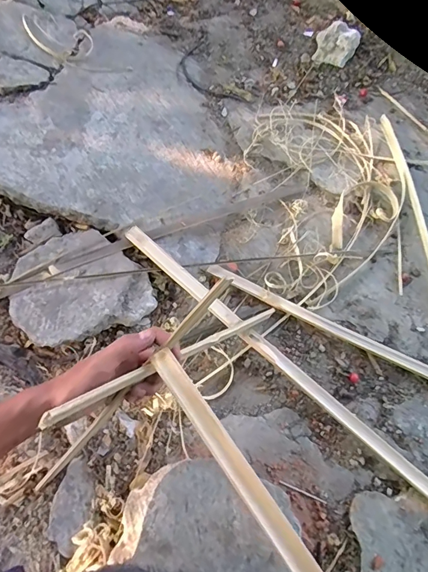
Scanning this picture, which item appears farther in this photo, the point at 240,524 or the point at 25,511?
the point at 25,511

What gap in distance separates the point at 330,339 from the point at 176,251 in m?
0.302

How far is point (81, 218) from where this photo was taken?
2.397 ft

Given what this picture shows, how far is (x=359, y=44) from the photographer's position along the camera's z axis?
955mm

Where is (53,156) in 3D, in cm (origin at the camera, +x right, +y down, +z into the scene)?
(-29.2, -23.6, 75.5)

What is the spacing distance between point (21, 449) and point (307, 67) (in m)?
0.947

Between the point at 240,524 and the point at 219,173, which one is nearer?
the point at 240,524

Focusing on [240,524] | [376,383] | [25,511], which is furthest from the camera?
[376,383]

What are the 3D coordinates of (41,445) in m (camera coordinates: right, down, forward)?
(-0.252, 0.233, 0.607)

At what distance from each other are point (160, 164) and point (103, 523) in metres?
0.608

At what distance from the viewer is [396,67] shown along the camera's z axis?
3.154 feet

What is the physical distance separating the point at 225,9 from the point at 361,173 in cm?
59.4

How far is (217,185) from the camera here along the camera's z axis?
81.1 centimetres

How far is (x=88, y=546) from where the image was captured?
0.533m

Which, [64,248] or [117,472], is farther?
[64,248]

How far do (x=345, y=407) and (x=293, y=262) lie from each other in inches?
10.10

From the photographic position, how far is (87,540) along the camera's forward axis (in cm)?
53.2

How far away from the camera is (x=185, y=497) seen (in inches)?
20.83

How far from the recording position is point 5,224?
719 mm

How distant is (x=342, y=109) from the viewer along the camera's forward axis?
2.972 feet

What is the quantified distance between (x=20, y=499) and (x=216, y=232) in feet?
1.690

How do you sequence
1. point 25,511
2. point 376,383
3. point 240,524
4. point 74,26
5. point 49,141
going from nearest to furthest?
point 240,524 → point 25,511 → point 376,383 → point 49,141 → point 74,26

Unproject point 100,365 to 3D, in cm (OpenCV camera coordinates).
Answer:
(-11.2, 7.8, 41.0)
